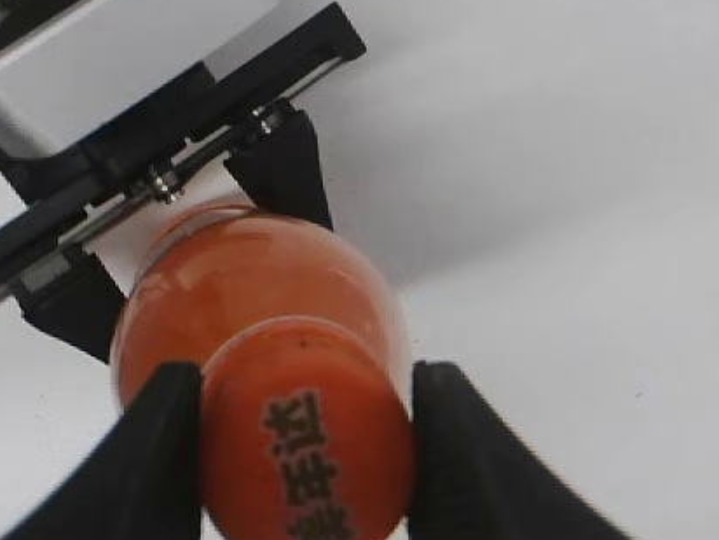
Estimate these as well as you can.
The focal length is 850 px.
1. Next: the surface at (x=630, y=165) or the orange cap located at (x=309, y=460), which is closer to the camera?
the orange cap located at (x=309, y=460)
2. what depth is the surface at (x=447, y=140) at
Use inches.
14.0 in
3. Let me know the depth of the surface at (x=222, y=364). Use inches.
4.5 in
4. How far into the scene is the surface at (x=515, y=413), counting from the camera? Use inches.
14.8 in
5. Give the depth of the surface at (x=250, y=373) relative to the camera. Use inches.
4.3 in
